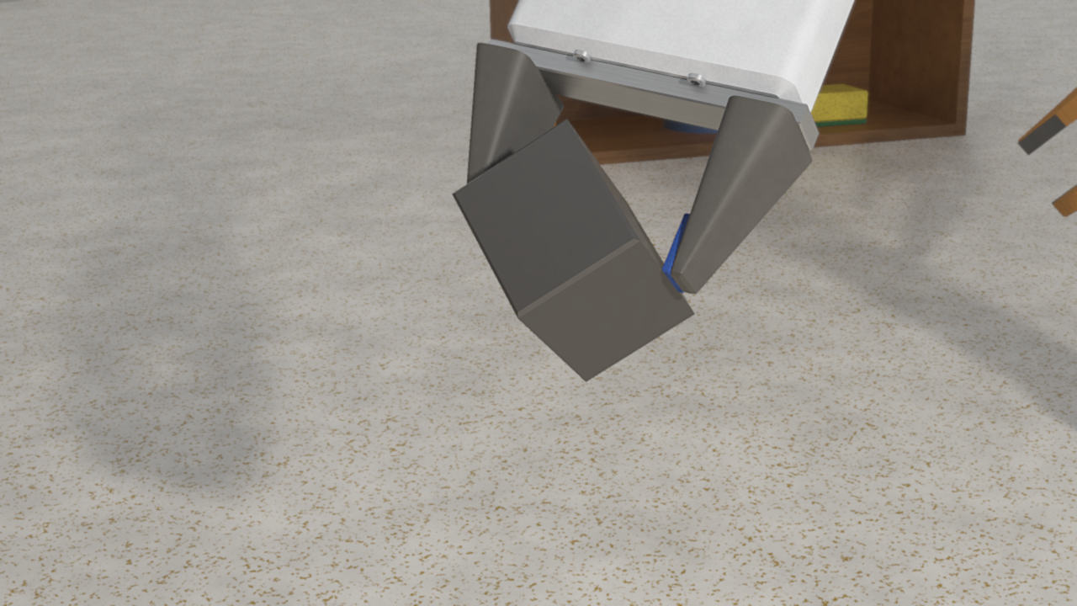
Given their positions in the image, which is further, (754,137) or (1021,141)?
(1021,141)

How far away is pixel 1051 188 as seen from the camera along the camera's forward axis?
1429 millimetres

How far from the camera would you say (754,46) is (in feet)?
1.190

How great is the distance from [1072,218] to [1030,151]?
36.1cm

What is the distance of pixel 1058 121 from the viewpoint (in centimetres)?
96.9

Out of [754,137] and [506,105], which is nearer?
[754,137]

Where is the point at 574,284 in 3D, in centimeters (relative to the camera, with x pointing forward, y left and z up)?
(34.3, -0.9, 0.4)

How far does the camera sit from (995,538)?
2.271 feet

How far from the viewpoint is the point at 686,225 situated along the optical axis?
35.5cm

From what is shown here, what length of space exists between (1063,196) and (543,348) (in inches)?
13.77

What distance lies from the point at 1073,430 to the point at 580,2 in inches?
21.59

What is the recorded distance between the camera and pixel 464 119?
74.44 inches

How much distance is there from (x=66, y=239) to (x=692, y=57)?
1043 millimetres

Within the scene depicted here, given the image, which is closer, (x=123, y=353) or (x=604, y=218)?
(x=604, y=218)

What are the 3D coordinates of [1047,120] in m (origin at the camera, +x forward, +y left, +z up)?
(0.970, -0.346, 0.124)

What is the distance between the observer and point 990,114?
1.849m

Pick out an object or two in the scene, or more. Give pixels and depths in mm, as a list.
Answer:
- block [570,253]: 344 mm

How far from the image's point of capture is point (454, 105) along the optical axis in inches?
78.78
